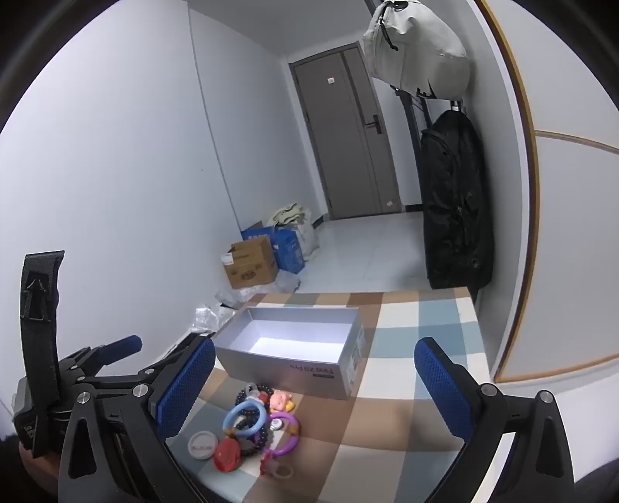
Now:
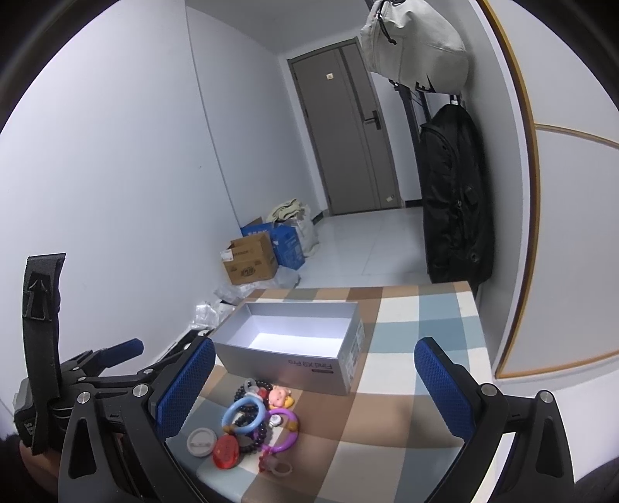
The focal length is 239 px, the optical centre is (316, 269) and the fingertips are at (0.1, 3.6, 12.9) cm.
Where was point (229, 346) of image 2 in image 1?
[230, 350]
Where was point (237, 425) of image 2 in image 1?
[238, 428]
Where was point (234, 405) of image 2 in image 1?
[235, 409]
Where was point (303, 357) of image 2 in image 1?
[305, 362]
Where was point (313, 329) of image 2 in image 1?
[314, 334]
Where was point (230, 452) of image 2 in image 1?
[232, 455]
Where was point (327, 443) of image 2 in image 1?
[327, 447]
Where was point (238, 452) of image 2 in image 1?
[239, 455]
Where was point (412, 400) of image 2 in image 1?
[412, 404]
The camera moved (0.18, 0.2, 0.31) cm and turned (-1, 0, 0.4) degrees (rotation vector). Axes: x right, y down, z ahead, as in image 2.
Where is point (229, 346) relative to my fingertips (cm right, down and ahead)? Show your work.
Same point in image 1: (230, 350)
Lens distortion: small
Corrected for the turn = (230, 350) rotated by (1, 0, -0.4) degrees = (231, 346)
Parallax in x = 231 - 229 = 2 px, too small to triangulate
Depth ≈ 25.6 cm
Right of the camera ≈ -10.1 cm
Down from the camera ≈ 9.0 cm
Offset = (right, down, depth) - fingertips = (-10.1, 9.0, 25.6) - (0.1, 3.6, 12.9) = (-10.2, 5.4, 12.7) cm
Between the fingers? no
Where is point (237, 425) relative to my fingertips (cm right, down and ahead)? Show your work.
Same point in image 1: (238, 428)
Lens distortion: too large to triangulate
Depth ≈ 20.3 cm
Right of the camera ≈ -8.3 cm
Down from the camera ≈ 16.5 cm
Offset = (right, down, depth) - fingertips = (-8.3, 16.5, 20.3) - (0.1, 3.6, 12.9) = (-8.4, 12.9, 7.4) cm
Between the fingers? no
